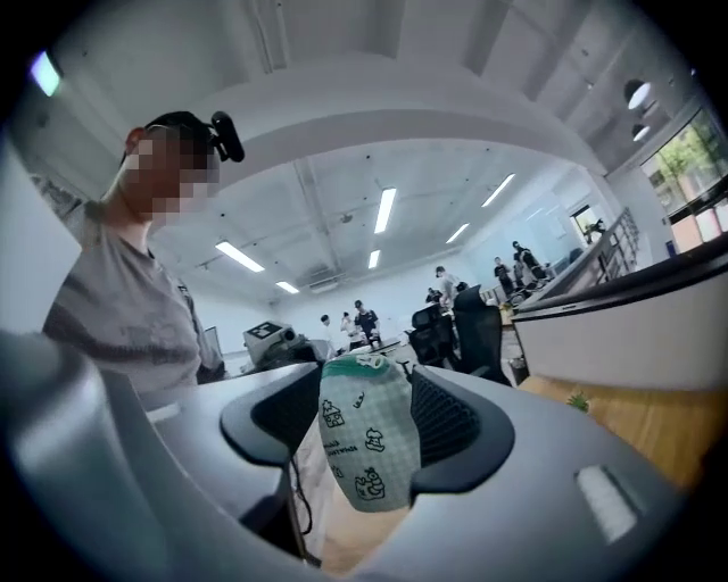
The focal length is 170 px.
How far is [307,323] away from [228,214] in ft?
13.69

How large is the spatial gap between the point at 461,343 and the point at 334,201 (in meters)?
3.29

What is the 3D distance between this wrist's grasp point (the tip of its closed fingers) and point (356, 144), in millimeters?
1148

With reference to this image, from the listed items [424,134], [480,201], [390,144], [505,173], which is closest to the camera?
[424,134]

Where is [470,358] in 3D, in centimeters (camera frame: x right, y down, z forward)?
(87.9, 61.5, 118.9)

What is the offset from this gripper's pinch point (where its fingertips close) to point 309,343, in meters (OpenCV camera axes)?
(-0.083, 0.052, 0.173)

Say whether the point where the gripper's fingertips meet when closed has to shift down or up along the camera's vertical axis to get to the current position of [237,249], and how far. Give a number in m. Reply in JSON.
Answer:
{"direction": "up", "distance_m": 0.582}

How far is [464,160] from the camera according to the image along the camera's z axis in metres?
3.07

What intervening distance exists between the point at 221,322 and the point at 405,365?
4.12 m

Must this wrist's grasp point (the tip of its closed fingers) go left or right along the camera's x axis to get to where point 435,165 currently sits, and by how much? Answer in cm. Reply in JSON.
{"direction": "right", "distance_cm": 156.9}

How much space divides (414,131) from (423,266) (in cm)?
558.7

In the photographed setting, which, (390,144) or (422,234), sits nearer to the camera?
(390,144)

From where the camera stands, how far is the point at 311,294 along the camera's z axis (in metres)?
5.94

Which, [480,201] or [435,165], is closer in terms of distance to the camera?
[435,165]

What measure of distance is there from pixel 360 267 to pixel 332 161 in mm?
4039

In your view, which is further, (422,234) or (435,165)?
(422,234)

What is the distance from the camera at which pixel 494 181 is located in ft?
12.71

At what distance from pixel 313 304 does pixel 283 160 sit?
5394mm

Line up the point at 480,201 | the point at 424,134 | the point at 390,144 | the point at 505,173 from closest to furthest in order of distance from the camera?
the point at 424,134
the point at 390,144
the point at 505,173
the point at 480,201

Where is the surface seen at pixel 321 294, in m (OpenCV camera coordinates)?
(-1.443, 0.423, 5.959)

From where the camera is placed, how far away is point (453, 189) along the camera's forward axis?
3.96m

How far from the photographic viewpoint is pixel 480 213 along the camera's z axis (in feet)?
16.02

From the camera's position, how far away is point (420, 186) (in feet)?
11.94

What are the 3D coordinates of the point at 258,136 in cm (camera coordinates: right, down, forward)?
(-50.6, -71.7, 60.8)

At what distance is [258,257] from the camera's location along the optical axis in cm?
379.2

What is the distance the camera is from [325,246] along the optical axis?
4.48 metres

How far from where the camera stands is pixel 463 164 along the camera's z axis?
10.365ft
